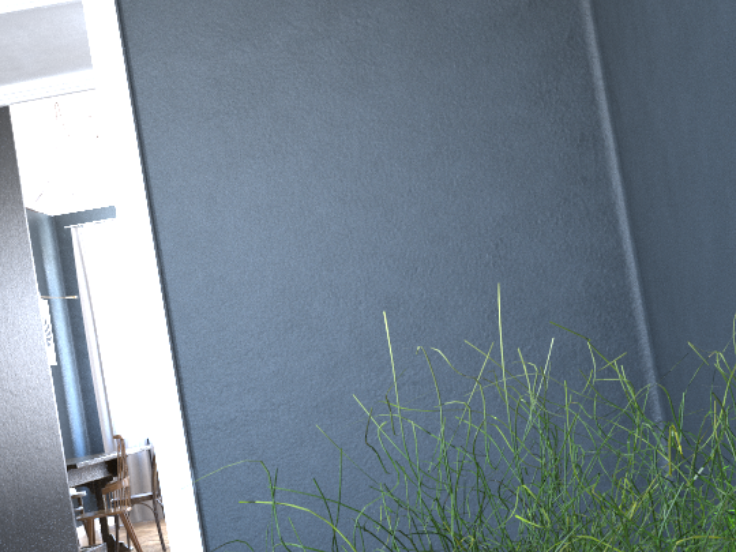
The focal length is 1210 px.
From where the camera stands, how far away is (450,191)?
3491 mm

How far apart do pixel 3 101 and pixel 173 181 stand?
1.38 metres

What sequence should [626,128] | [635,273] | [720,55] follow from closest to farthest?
[720,55] < [626,128] < [635,273]

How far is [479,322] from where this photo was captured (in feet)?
11.3

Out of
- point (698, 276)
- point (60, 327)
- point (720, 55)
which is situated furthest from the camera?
point (60, 327)

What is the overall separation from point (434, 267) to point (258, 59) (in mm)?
798

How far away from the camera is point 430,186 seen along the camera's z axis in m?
3.50

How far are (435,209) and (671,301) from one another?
83cm

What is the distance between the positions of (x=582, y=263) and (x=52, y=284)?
28.0 ft

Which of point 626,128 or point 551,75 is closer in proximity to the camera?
point 626,128

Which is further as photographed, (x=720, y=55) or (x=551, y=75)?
(x=551, y=75)

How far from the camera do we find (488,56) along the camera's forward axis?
3506mm

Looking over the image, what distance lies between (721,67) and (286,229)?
176 cm

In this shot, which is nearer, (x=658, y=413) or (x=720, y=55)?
(x=720, y=55)

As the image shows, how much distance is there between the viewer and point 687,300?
2.68 meters

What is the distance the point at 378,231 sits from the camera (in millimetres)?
3505

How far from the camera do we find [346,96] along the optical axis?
11.6 feet

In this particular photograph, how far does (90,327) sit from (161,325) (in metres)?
8.01

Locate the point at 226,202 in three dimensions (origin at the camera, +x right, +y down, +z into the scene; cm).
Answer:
(-41, -21, 356)

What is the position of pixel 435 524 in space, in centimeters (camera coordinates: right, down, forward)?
(3, 12, 59)

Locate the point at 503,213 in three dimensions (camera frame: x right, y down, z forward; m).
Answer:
(0.39, -0.18, 3.47)

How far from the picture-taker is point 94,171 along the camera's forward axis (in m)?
10.1

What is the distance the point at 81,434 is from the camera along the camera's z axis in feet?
36.9
